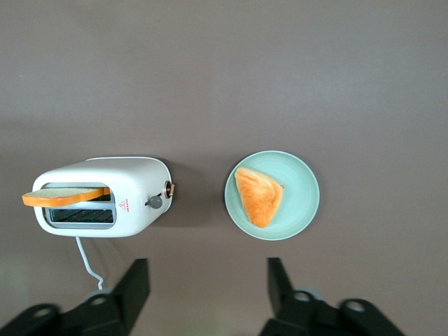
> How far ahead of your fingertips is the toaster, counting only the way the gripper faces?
0.315 meters from the fingertips.
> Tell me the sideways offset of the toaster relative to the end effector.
Looks like 0.146 meters left.
